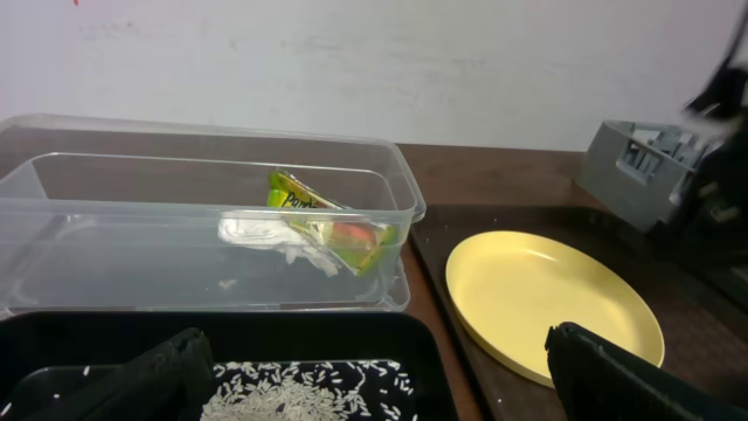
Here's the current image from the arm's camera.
**Question:** In which lateral direction, left or right, does the black tray located at x=55, y=343 sit relative to the gripper? Reply in plain English.
**Answer:** Should be left.

**Question:** How much approach distance remains between the fingertips and the black tray located at x=55, y=343? Reply in plain English.
**Answer:** That'd be 10.2 centimetres.

